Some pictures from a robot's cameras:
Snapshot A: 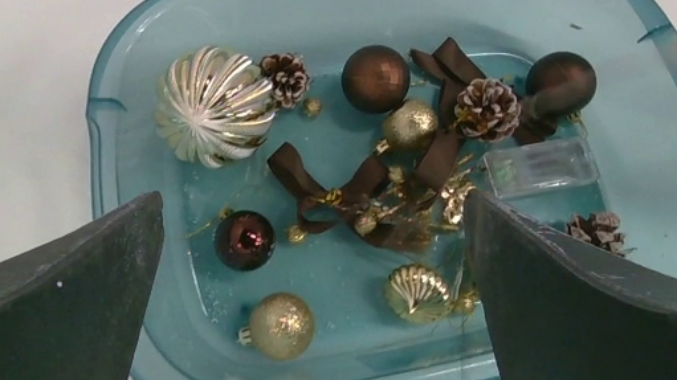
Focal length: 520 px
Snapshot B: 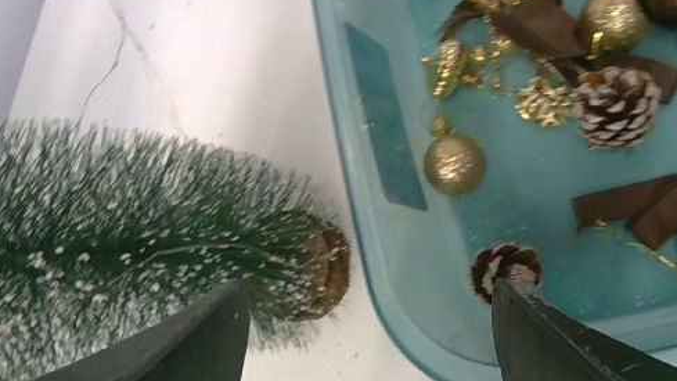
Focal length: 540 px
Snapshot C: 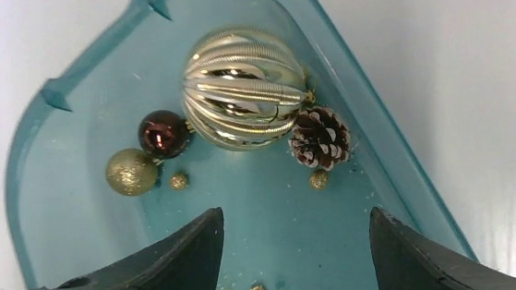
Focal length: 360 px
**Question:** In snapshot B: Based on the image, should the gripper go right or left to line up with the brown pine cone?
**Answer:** right

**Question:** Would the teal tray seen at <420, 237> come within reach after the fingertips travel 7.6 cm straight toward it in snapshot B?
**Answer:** no

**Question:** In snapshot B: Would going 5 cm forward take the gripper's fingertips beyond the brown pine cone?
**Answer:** no

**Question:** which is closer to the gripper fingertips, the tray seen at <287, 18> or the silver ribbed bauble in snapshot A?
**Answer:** the silver ribbed bauble

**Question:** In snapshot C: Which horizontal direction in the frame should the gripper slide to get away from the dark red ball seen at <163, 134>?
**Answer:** right

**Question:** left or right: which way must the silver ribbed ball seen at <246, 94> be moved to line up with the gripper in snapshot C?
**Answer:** right

